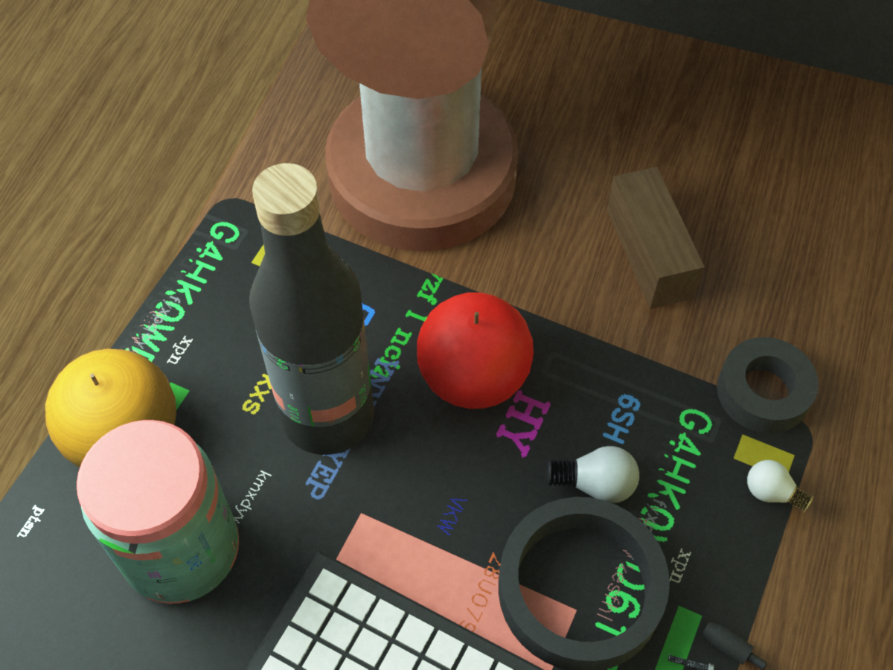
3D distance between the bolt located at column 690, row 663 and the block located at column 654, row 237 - 27.4 cm
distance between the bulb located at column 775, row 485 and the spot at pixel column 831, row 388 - 9.8 cm
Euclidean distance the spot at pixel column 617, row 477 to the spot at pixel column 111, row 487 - 28.7 cm
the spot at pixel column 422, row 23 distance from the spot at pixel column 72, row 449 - 31.5 cm
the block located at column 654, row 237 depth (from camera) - 75.8 cm
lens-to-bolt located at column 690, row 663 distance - 64.7 cm
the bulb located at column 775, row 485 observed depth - 68.4 cm
